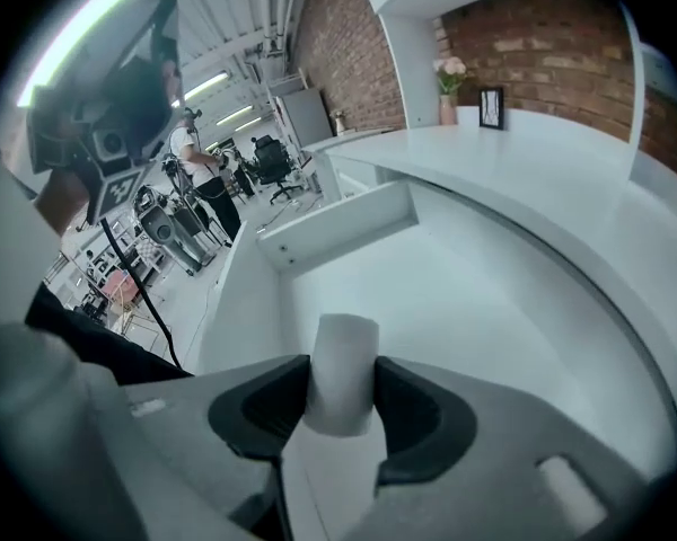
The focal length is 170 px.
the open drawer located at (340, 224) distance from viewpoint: 0.279 meters.
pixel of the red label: No red label in view.
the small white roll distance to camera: 0.096 meters.
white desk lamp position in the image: Not in frame.
